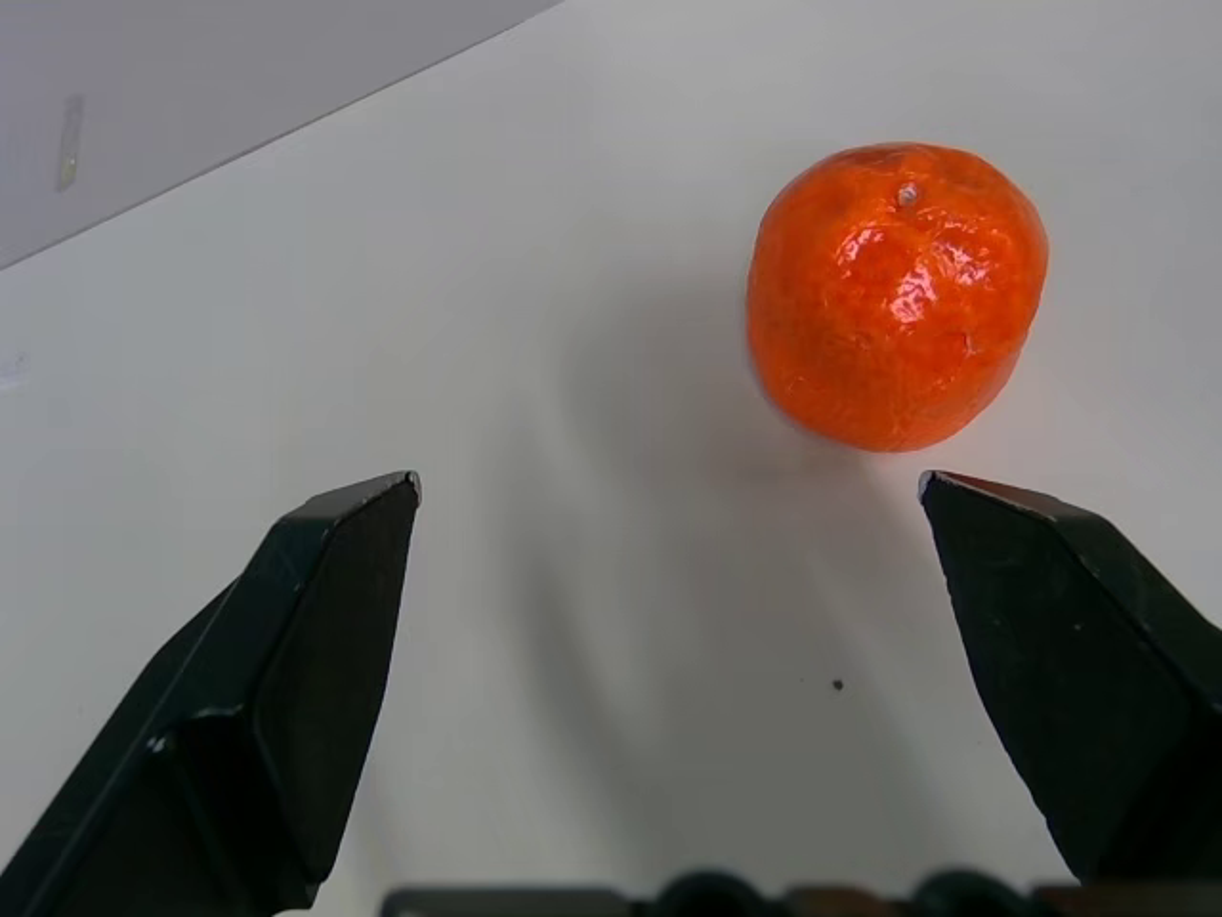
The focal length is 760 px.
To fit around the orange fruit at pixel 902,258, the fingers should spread 6.0 cm.
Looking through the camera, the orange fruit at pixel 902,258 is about 15.3 cm away.
